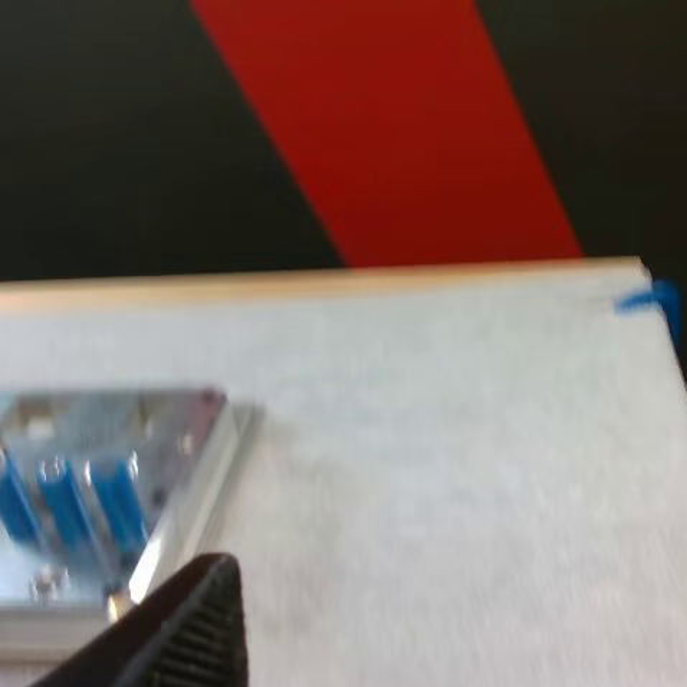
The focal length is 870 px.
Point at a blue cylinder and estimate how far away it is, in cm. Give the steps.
Pixel: (58, 485)
Opposite edges: (49, 458), (79, 545)
Size in the image = √((79 − 49)² + (545 − 458)²) = 92 px
Real size ≈ 5.1 cm
Distance from the camera = focal length × real size / size in the image = 870 × 5.1 / 92 = 48.2 cm
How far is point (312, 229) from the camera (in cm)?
112.8
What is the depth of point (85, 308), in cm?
79.4
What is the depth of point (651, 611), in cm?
49.6
